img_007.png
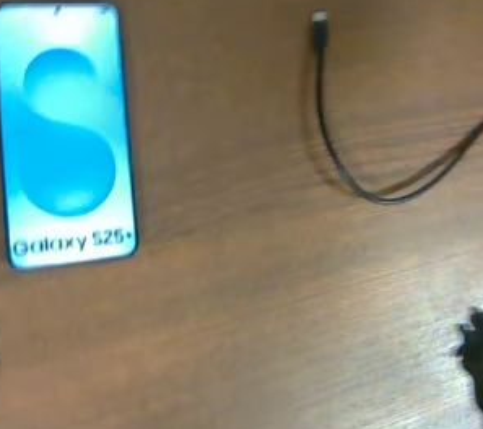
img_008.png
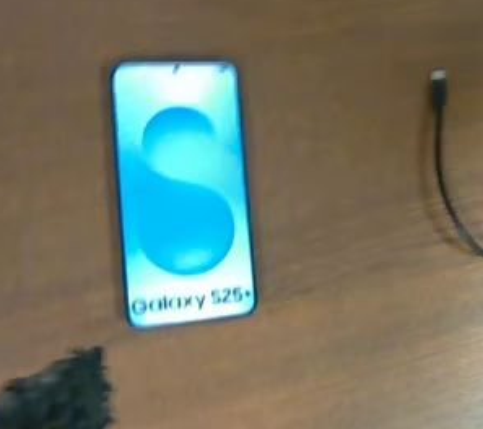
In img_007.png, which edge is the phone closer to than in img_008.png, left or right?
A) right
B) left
B
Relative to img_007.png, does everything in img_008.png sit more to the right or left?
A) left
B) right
B
